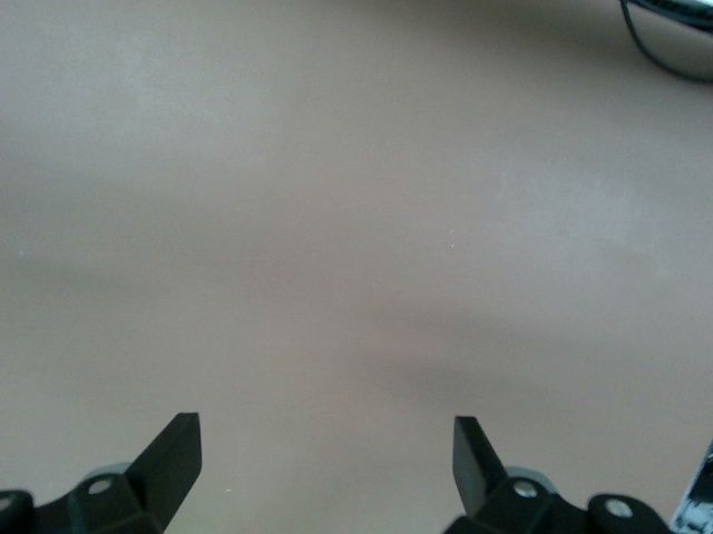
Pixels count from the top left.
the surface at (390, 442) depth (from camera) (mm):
624
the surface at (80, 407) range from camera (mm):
587
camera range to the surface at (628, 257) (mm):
594
